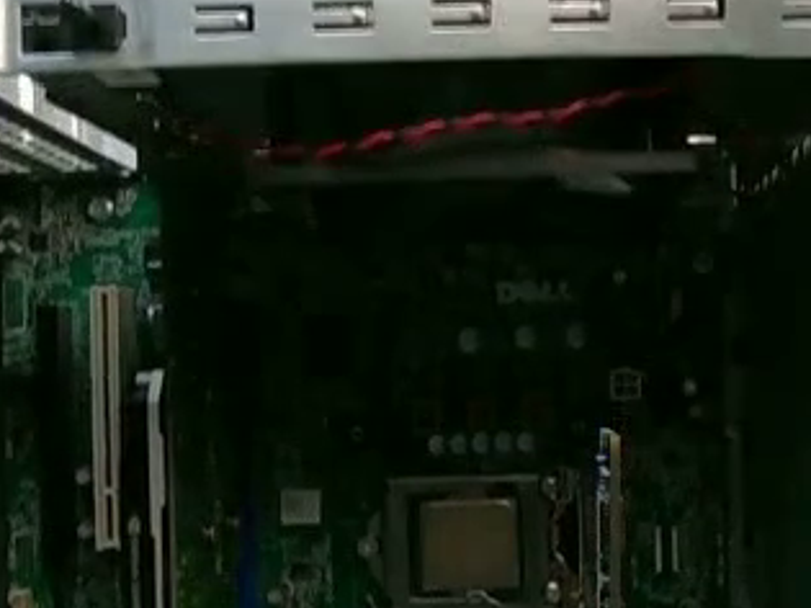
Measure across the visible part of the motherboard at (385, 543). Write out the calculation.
Actual size ≈ 24.4 cm
Endpoints: (8, 541), (728, 546)
Size in the image = sqrt((728 - 8)^2 + (546 - 541)^2) = 720 px
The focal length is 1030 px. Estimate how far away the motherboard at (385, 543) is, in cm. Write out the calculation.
Depth = focal length * actual size / size in the image = 1030 * 24.4 / 720 = 34.9 cm
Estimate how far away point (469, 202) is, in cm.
26.5
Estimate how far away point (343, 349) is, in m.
0.346
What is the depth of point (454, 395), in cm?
34.5
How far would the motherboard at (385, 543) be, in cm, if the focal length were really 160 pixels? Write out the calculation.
Depth = focal length * actual size / size in the image = 160 * 24.4 / 720 = 5.4 cm
